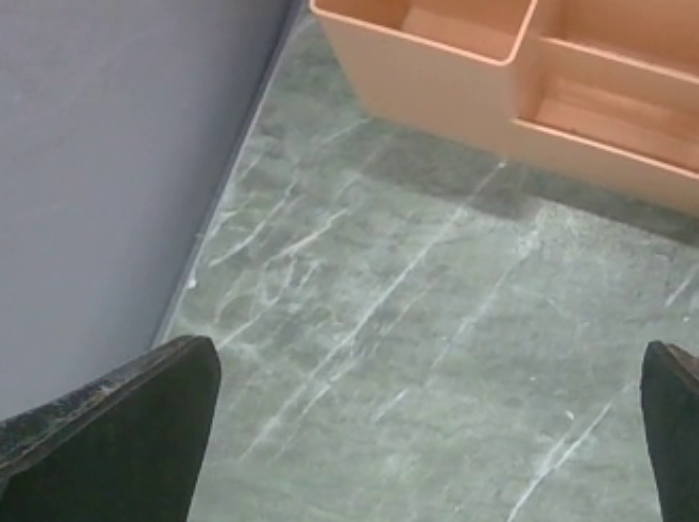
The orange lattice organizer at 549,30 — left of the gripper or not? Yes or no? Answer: no
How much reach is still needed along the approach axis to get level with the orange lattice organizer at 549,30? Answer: 210 mm from the fingertips.
